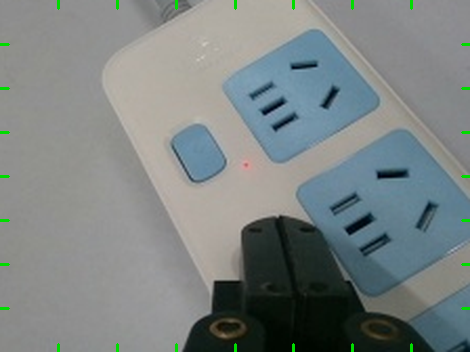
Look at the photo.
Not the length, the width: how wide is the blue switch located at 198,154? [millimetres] around 11 mm
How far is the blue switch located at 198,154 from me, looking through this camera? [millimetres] around 128 mm
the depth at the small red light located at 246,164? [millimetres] around 124 mm
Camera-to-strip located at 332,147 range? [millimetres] around 120 mm
